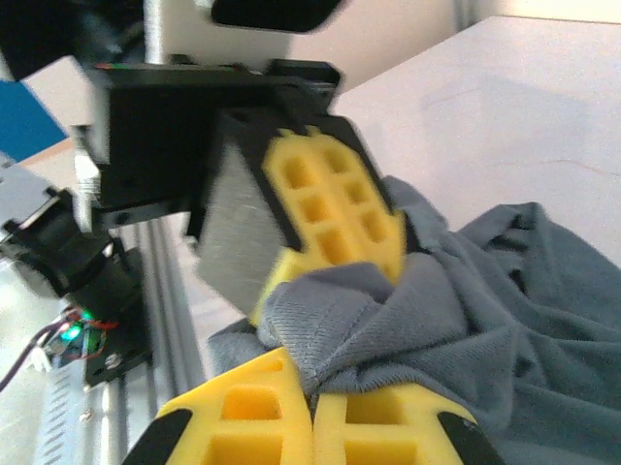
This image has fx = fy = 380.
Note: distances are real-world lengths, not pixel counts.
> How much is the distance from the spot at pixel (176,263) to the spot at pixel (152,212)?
36 centimeters
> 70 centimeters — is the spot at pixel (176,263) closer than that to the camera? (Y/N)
Y
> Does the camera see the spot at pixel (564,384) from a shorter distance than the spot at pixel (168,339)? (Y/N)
Y
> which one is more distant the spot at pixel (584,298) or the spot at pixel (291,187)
the spot at pixel (584,298)
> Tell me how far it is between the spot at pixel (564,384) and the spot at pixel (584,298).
9 centimeters
